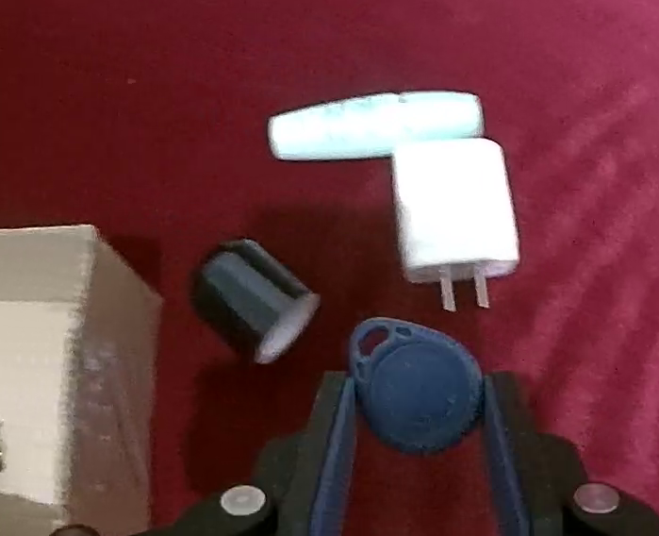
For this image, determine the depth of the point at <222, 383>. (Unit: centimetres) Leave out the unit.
22.5

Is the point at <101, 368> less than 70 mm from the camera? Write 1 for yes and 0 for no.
0

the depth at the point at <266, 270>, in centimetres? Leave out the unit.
20.4

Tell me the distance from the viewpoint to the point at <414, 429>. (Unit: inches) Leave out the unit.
4.6

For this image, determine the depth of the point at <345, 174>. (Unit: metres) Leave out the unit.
0.251

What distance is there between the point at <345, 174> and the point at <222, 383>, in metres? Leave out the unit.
0.103

